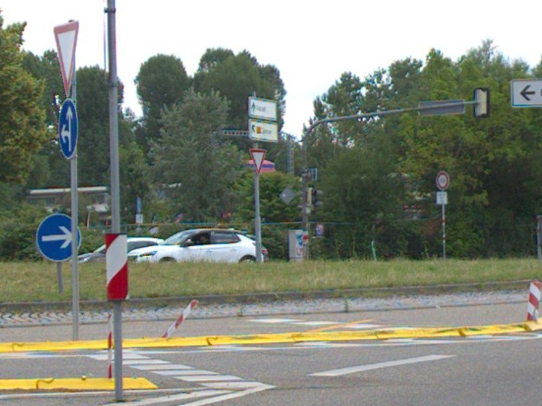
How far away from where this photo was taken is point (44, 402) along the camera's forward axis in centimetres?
2061

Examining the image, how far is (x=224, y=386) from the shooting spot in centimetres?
2175

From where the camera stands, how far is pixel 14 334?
2908 cm

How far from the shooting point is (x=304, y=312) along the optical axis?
32.9m

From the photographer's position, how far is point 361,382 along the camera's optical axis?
22.3m

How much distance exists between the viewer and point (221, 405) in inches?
787

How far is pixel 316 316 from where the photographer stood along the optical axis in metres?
32.2

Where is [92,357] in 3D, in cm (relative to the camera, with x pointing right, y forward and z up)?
(-164, 2534, -140)

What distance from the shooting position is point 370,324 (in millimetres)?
30786

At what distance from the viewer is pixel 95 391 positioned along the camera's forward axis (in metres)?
21.3
